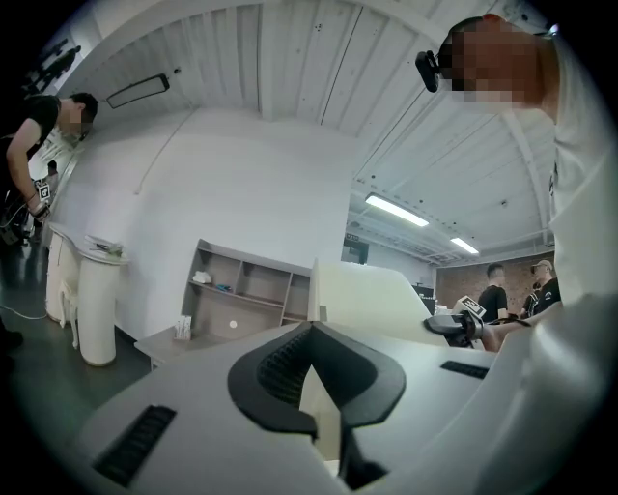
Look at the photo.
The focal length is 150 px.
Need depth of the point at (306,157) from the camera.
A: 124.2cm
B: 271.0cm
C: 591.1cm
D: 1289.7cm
A
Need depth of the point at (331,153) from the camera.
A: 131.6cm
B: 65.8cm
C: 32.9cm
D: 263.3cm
A
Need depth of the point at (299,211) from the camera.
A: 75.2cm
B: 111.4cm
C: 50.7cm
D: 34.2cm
B
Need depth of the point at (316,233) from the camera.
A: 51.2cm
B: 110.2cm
B
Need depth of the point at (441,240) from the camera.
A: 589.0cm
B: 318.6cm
B
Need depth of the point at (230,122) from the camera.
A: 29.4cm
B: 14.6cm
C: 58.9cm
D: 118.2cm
D
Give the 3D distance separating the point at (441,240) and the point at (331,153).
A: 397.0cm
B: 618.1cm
A
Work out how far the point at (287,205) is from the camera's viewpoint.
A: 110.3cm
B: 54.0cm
A
